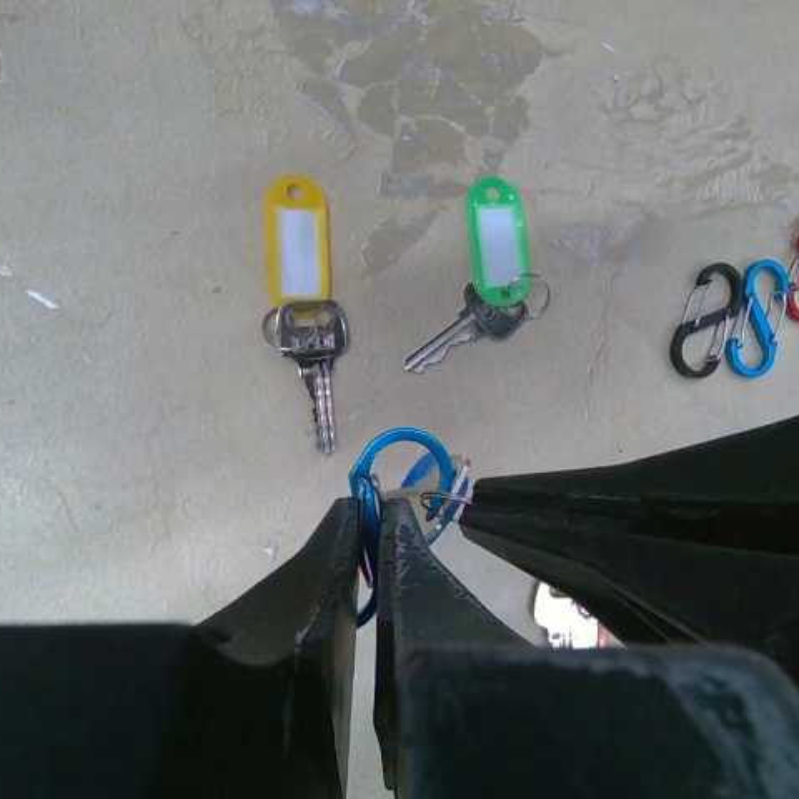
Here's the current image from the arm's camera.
The width of the yellow-tagged key at column 295, row 203 is 2.1 cm.
The longest visible dimension of the green-tagged key at column 495, row 208 is 4.8 cm.
End to end, the yellow-tagged key at column 295, row 203 spans about 4.3 cm.
The camera is separated from the green-tagged key at column 495, row 208 by 24.5 cm.
